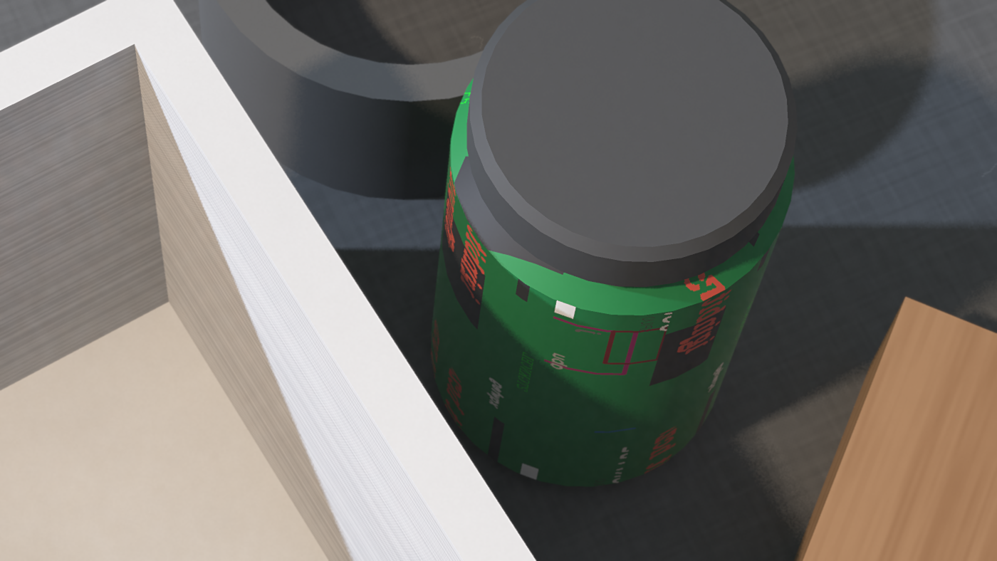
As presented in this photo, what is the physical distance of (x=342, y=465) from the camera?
19.14 inches

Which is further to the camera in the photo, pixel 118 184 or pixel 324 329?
pixel 118 184

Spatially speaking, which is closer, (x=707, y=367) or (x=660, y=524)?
(x=707, y=367)

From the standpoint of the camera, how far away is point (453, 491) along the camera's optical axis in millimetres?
436

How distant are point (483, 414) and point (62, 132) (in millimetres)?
115

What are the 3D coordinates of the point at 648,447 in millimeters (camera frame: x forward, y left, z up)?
(544, -31, -35)

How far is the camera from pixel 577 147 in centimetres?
46.4

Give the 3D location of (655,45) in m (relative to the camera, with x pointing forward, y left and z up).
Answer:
(0.473, -0.029, 0.043)

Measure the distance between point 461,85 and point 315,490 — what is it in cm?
9.2

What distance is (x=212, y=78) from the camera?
46.5cm

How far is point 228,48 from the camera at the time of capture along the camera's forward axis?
22.29 inches

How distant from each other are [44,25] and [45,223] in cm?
10.9

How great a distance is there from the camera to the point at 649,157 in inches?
18.25

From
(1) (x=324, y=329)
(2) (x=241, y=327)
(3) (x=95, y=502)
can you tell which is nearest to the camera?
(1) (x=324, y=329)

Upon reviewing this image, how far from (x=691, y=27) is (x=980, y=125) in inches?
6.07

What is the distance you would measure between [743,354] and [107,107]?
168mm

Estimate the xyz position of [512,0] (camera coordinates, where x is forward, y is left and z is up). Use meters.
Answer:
(0.613, -0.003, 0.066)

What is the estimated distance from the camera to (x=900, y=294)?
58.9 cm

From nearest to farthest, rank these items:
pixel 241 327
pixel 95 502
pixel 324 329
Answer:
pixel 324 329, pixel 241 327, pixel 95 502

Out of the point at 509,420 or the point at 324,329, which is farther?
the point at 509,420

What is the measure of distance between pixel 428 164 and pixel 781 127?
12.6 cm

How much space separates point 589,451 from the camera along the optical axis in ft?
1.767

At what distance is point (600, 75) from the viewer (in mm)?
470
